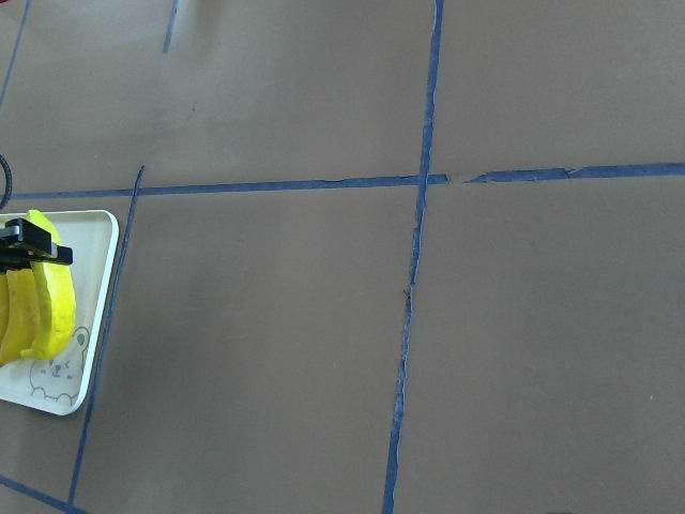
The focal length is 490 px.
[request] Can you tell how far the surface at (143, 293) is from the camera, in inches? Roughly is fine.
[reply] ~24 in
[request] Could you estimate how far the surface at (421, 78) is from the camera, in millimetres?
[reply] ~503 mm
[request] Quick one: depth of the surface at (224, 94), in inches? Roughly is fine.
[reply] ~25 in
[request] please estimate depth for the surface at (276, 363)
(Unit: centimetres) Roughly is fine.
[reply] ~51 cm
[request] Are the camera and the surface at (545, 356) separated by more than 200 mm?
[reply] yes
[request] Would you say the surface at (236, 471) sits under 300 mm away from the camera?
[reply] no
